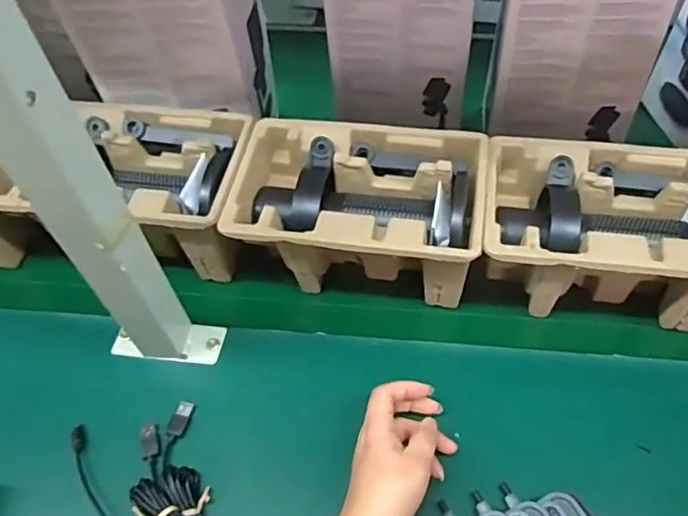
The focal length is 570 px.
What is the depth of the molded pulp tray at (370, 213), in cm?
55.9
